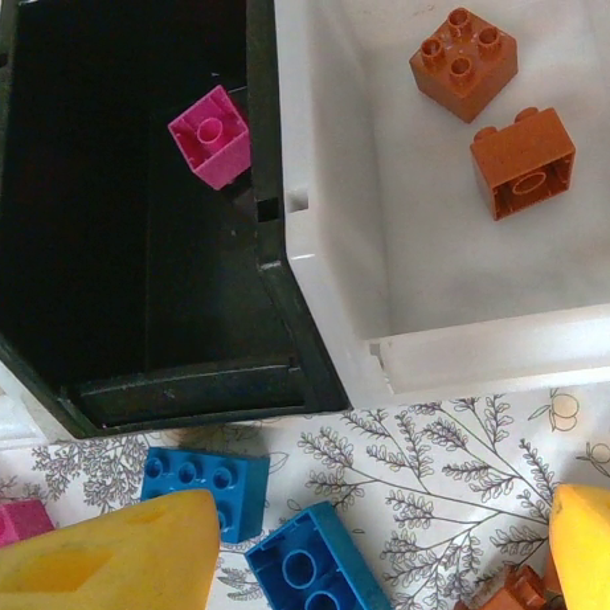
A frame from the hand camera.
**Question:** Asked to hand over the left-hand one of the two as seen in the picture, which would you give, the blue lego seen at [314, 576] or the orange-brown lego seen at [463, 65]?
**Answer:** the blue lego

**Question:** A person stands across from the camera looking straight at it. To that person, is the blue lego seen at [314, 576] on the left or right side of the orange-brown lego seen at [463, 65]?
**Answer:** right

**Question:** If detections are sorted by top-left-origin y in descending order, which comes first, the orange-brown lego seen at [463, 65] or the blue lego seen at [314, 576]?
**Answer:** the blue lego

**Question:** In an upside-down mirrored copy of this picture, flipped only top to bottom, which half holds the orange lego seen at [520, 609]: left or right?
**Answer:** right

